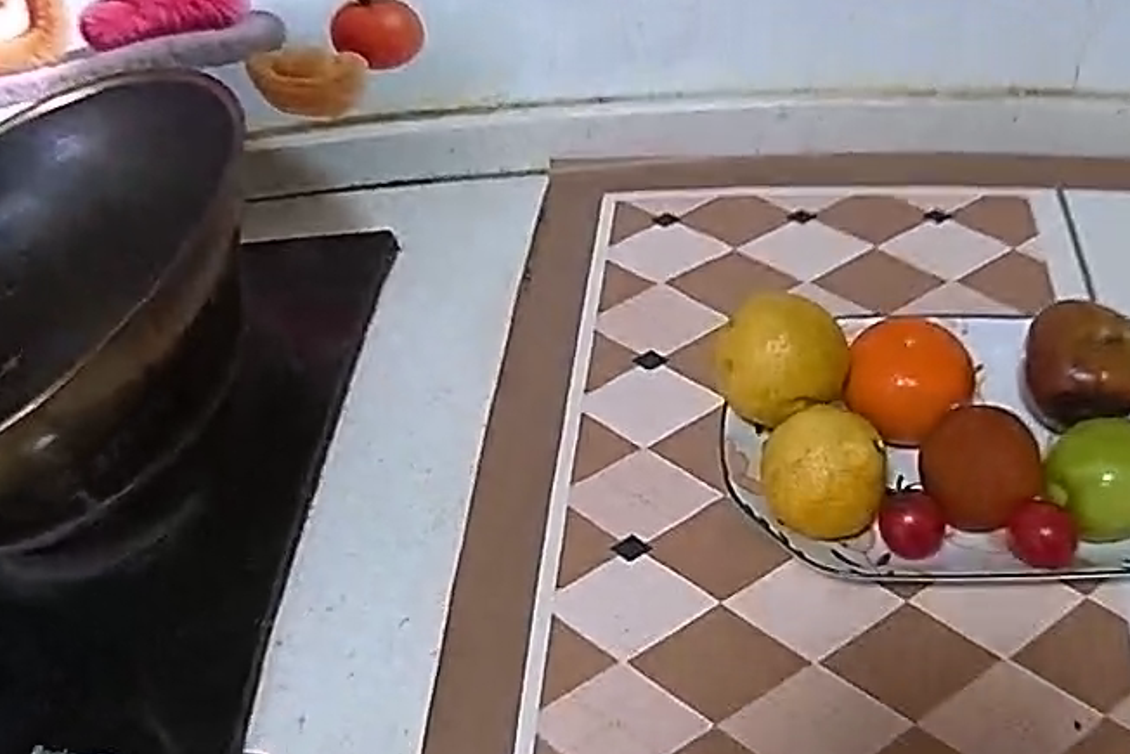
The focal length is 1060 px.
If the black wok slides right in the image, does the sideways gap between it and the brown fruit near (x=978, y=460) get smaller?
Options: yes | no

yes

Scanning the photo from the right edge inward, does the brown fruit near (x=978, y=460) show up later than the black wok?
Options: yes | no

no

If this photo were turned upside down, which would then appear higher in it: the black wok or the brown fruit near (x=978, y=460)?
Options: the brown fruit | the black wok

the brown fruit

